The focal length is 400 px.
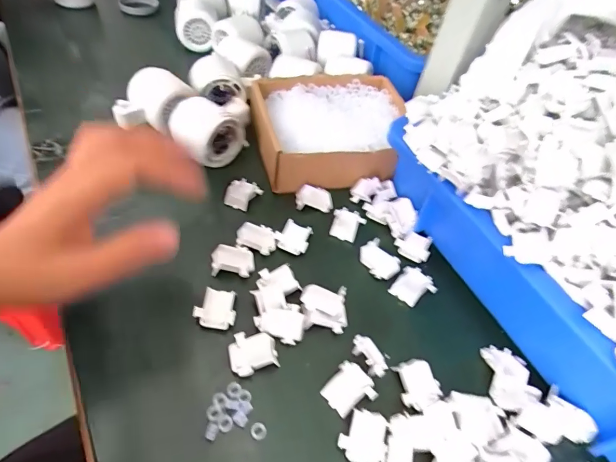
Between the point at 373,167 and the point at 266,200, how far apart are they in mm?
115

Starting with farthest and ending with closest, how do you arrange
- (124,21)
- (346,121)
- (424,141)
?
1. (124,21)
2. (346,121)
3. (424,141)

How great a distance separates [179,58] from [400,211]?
16.63 inches

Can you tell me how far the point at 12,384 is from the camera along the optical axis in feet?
3.065

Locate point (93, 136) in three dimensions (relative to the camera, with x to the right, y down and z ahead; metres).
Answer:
(-0.131, -0.058, 0.242)

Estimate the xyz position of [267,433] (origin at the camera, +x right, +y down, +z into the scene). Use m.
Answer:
(-0.026, 0.132, 0.257)

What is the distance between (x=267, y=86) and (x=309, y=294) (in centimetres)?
25.5

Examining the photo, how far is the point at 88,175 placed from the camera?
9.38 inches

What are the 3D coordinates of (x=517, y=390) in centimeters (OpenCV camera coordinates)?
(15.5, 11.8, 29.5)

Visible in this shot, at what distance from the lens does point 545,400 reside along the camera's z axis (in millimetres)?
281

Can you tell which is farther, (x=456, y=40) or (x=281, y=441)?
(x=456, y=40)

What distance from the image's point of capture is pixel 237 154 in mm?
421

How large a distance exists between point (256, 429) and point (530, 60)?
0.373 meters

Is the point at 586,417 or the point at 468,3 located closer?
the point at 586,417

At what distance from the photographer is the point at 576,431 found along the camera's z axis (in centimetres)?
26.9

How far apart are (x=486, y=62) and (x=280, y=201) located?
9.18 inches

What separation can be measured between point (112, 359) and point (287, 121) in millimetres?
298

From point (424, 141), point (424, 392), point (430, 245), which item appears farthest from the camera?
point (430, 245)

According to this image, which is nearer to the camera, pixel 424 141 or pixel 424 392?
pixel 424 392

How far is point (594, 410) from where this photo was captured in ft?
0.870

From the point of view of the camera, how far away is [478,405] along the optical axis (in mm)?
276

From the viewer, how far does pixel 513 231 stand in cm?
29.0

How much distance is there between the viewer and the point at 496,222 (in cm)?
29.5
